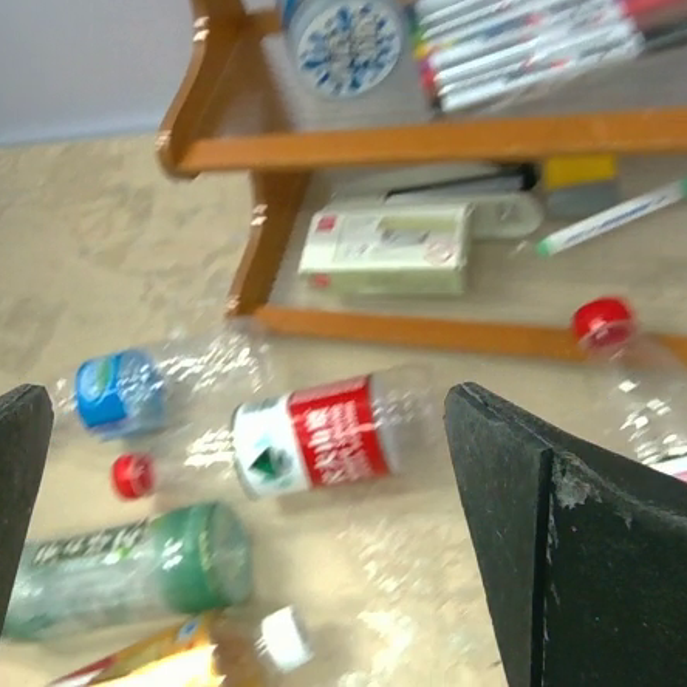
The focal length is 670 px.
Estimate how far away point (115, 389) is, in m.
0.482
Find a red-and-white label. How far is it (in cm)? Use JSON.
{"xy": [307, 440], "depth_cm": 39.8}
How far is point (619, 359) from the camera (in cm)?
35.8
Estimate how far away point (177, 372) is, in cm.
52.5
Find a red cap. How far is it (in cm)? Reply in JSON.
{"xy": [599, 319], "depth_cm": 37.1}
